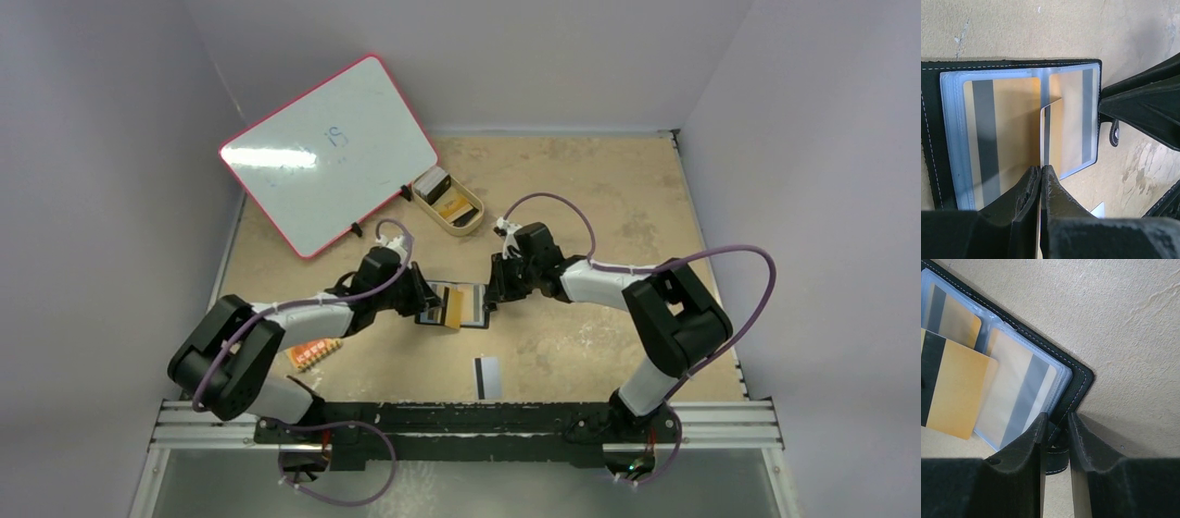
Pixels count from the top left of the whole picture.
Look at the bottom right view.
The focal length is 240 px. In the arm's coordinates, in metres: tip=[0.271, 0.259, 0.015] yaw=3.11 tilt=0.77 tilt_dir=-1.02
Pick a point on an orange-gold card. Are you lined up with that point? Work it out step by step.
Orange-gold card: at (956, 394)
Spot straight below the gripper: (1058, 415)
Error right in the image ~ -0.075 m
Error up in the image ~ 0.008 m
Image right, in the arm's axes = (cos(yaw), sin(yaw)) = (cos(3.11), sin(3.11)) = (-1.000, 0.032)
Image up, in the arm's axes = (-sin(yaw), cos(yaw)) = (-0.032, -1.000)
Move = error right * image right + error up * image up = -0.075 * (-1.000, 0.032) + 0.008 * (-0.032, -1.000) = (0.075, -0.010) m
New position = tip + move = (0.271, 0.259) + (0.075, -0.010) = (0.346, 0.249) m
Distance to move = sqrt(0.075**2 + (-0.010)**2) = 0.076 m
Lined up (within 0.02 m)? 0.076 >= 0.02, so no
